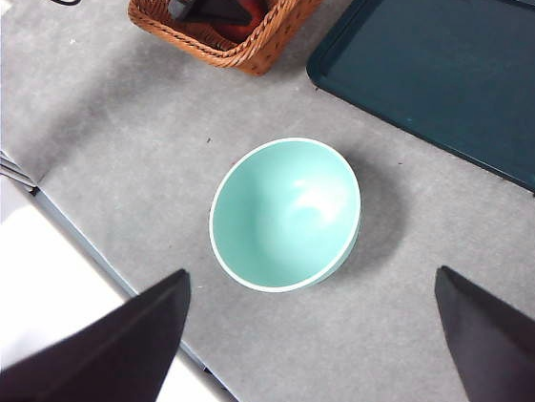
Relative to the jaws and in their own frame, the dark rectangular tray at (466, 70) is 13.5 cm right, 2.3 cm up and 28.3 cm forward.
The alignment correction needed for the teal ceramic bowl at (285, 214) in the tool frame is 2.4 cm left and 9.4 cm down.
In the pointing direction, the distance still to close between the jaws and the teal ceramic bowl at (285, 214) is 23.7 cm.
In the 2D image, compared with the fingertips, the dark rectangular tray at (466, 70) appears higher.
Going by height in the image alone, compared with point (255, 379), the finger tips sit higher.
